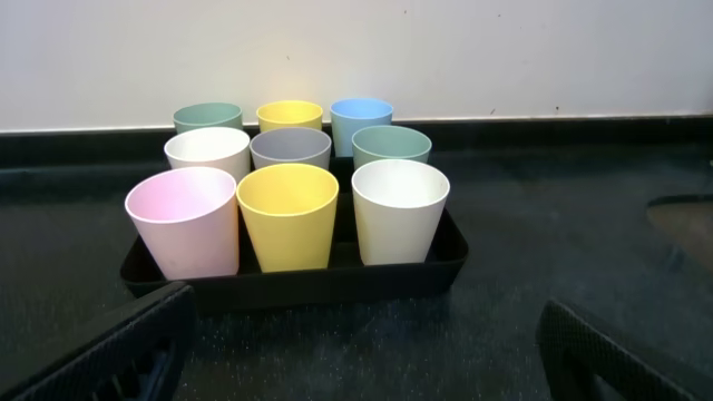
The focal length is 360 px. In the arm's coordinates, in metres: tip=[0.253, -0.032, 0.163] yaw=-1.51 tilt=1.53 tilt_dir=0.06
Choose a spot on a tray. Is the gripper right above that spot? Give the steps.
Tray: at (301, 286)
Where the gripper would land: below the picture
Gap right in the picture ≈ -0.042 m
Gap up in the picture ≈ 0.143 m
Picture right, in the arm's axes = (cos(yaw), sin(yaw)) = (cos(-1.51), sin(-1.51)) = (0.061, -0.998)
Picture up, in the arm's axes = (-sin(yaw), cos(yaw)) = (0.998, 0.061)
Move = gap right × picture right + gap up × picture up = -0.042 × (0.061, -0.998) + 0.143 × (0.998, 0.061) = (0.140, 0.051) m
New position = tip + move = (0.253, -0.032) + (0.140, 0.051) = (0.393, 0.019) m
Distance to move = √(0.140² + 0.051²) = 0.149 m
Lined up (within 0.02 m)? 0.149 ≥ 0.02, so no
